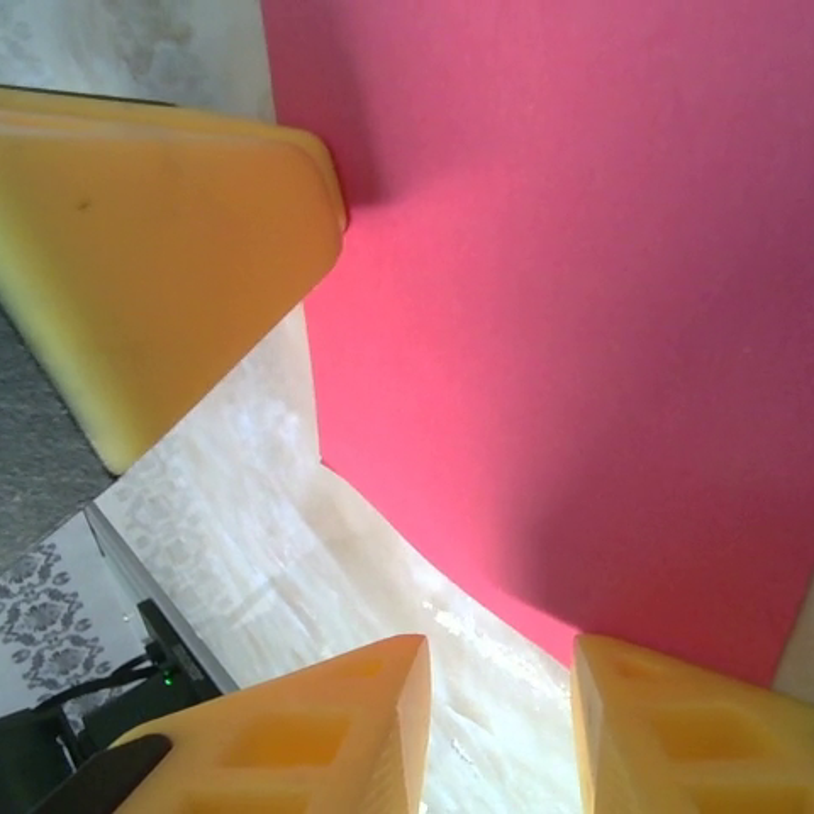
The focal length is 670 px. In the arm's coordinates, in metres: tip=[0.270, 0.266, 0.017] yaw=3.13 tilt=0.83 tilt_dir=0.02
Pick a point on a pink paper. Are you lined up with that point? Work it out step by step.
Pink paper: pixel (609, 314)
Where the gripper would land if it went straight down: (552, 630)
Error right in the image ≈ 0.007 m
Error up in the image ≈ 0.051 m
Image right, in the arm's axes = (cos(yaw), sin(yaw)) = (cos(3.13), sin(3.13)) = (-1.000, 0.012)
Image up, in the arm's axes = (-sin(yaw), cos(yaw)) = (-0.012, -1.000)
Move = error right · image right + error up · image up = 0.007 · (-1.000, 0.012) + 0.051 · (-0.012, -1.000) = (-0.008, -0.051) m
New position = tip + move = (0.270, 0.266) + (-0.008, -0.051) = (0.262, 0.215) m
Distance to move = √((-0.008)² + (-0.051)²) = 0.052 m
Lined up (within 0.02 m)? 0.052 ≥ 0.02, so no
